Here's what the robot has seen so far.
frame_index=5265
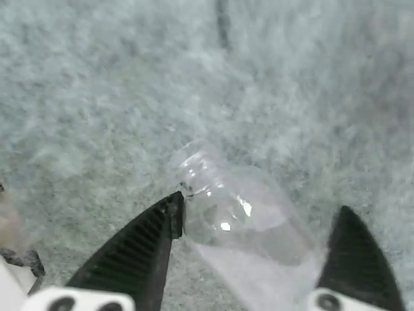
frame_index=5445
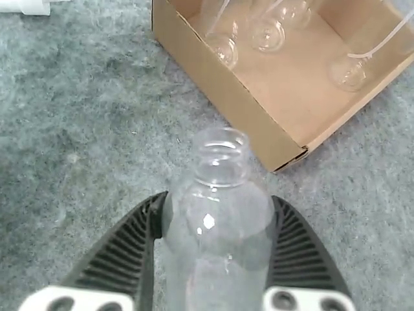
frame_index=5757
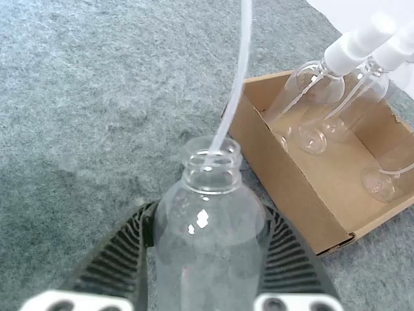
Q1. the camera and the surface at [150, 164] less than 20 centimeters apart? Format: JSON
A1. {"result": false}

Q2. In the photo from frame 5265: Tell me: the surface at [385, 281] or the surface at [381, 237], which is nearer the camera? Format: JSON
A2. {"result": "surface at [385, 281]"}

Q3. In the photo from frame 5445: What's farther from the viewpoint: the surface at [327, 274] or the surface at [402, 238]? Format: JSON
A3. {"result": "surface at [402, 238]"}

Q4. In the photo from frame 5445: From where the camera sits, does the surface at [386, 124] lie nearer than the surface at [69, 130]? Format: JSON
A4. {"result": false}

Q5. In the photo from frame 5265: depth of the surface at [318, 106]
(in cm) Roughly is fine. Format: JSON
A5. {"result_cm": 12}

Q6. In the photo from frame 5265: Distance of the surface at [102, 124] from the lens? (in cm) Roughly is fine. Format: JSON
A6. {"result_cm": 12}

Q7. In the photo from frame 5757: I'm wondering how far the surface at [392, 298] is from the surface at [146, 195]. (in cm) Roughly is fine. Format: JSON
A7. {"result_cm": 22}

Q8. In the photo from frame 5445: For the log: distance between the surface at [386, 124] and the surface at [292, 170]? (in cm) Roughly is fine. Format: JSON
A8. {"result_cm": 11}

